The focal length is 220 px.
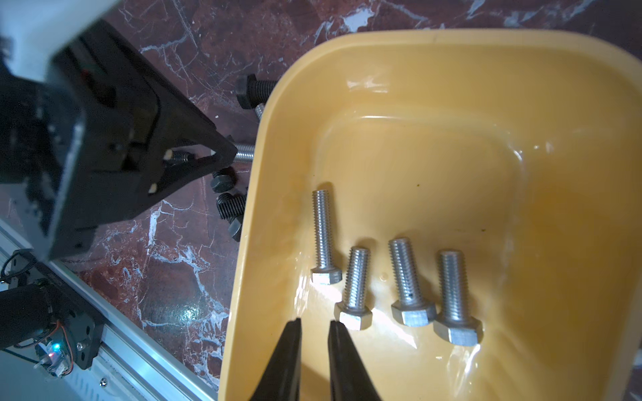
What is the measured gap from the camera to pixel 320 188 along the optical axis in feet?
0.583

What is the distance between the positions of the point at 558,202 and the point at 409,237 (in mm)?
76

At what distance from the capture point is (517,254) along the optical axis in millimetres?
135

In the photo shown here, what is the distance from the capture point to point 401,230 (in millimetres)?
160

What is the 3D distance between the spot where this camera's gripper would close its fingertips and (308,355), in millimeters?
114

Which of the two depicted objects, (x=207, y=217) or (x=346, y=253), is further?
(x=207, y=217)

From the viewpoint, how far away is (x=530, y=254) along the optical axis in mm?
126

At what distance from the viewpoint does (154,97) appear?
0.301 ft

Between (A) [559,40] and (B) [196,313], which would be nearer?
(A) [559,40]

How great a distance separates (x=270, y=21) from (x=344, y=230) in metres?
0.177

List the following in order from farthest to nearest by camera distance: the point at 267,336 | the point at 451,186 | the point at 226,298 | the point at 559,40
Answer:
the point at 226,298 → the point at 267,336 → the point at 451,186 → the point at 559,40

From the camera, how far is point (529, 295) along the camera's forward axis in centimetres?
12.1

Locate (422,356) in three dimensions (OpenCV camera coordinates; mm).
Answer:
(77, 101, 158)

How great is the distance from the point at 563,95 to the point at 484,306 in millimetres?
116

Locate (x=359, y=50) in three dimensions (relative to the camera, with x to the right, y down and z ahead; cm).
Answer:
(2.2, -6.7, 10.8)

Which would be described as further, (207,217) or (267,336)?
(207,217)

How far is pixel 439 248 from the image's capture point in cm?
15.3

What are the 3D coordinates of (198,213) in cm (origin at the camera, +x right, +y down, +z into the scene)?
(-11.4, 1.1, 22.5)

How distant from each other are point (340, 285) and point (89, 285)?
0.329 meters

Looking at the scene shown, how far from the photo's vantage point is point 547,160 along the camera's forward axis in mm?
121

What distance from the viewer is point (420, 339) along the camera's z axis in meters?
0.158

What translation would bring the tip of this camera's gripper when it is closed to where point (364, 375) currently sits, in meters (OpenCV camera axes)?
(0.014, -0.004, -0.030)

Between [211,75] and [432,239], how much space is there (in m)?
0.233

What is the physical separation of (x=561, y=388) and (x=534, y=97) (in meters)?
0.120

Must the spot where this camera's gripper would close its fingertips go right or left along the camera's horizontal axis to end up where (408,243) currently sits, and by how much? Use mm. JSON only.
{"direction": "right", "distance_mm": 61}

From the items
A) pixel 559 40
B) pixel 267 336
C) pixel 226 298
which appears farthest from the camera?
pixel 226 298

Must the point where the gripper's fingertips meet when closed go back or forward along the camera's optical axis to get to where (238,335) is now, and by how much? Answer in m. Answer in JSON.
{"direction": "forward", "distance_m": 0.042}
